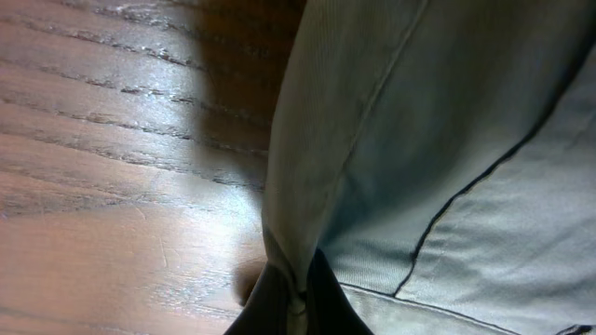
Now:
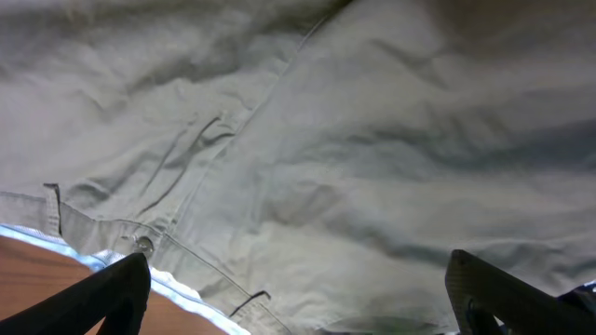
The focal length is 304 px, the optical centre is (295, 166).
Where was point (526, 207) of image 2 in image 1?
out of view
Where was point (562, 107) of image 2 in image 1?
out of view
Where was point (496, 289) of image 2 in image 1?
on the gripper
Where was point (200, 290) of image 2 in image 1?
out of view
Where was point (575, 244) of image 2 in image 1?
out of view
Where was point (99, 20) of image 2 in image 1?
out of view
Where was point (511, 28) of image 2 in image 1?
out of view
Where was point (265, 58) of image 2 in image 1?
out of view
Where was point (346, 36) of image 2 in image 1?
out of view
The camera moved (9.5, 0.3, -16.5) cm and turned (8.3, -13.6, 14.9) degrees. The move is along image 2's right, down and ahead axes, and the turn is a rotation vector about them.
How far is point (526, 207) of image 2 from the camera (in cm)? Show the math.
Same point in image 1: out of view, so can't triangulate
Depth by eye: about 23.8 cm
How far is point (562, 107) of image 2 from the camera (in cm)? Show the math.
Same point in image 1: out of view, so can't triangulate
Depth by eye: about 20.2 cm
